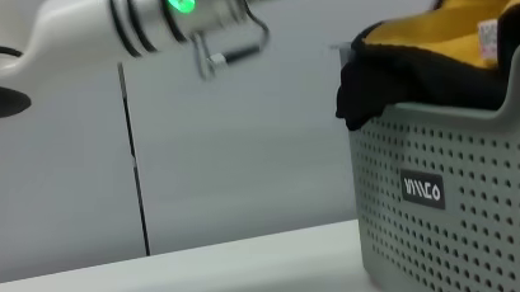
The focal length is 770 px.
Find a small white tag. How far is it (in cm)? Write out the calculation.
Pixel: (491, 41)
Edges: (488, 20), (488, 60)
Span in pixels = 60 - 20 = 40 px
True span ≈ 2.4 cm
Distance = focal length × true span / span in pixels = 770 × 2.4 / 40 = 46.2 cm
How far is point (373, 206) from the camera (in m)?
0.598
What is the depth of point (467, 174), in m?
0.446
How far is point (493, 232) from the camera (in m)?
0.433
